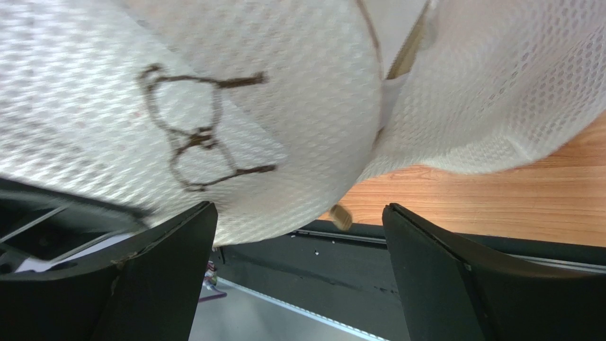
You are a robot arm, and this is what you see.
What depth would a depth sensor at the camera report for point column 517, row 239? (in cm) Digits only. Answer: 24.2
Check which of point column 47, row 144 and point column 210, row 190 is farther from the camera. Answer: point column 210, row 190
From where this photo was taken, how far away is point column 195, row 268? (in cm) Digits only. Answer: 12.2
What is the depth value of point column 435, row 258? (in cm) Digits only. Answer: 8.9
